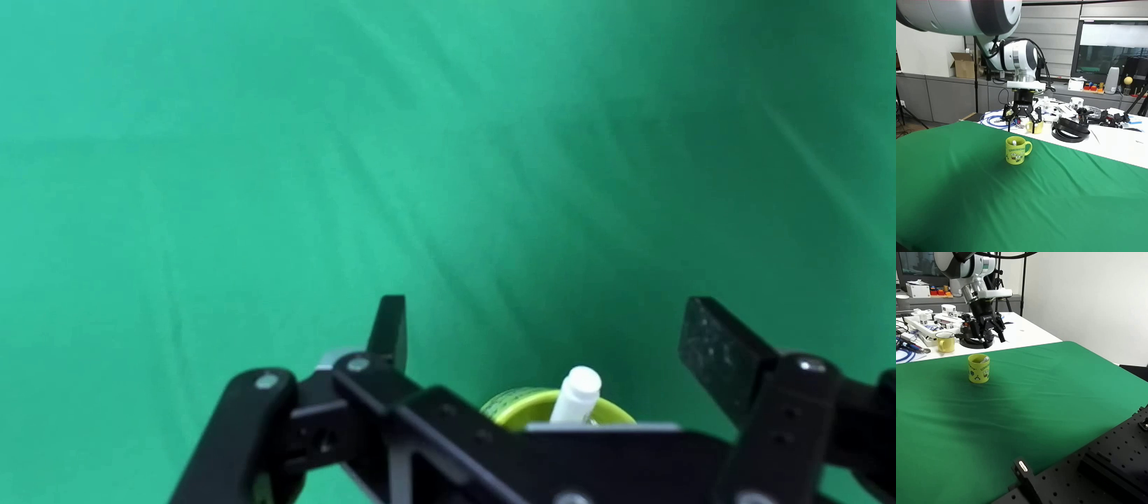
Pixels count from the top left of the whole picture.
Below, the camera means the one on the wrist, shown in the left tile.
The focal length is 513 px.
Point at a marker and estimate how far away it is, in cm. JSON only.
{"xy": [576, 395], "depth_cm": 19.8}
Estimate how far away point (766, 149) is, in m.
0.35
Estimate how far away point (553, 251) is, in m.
0.33
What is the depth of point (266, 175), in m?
0.34
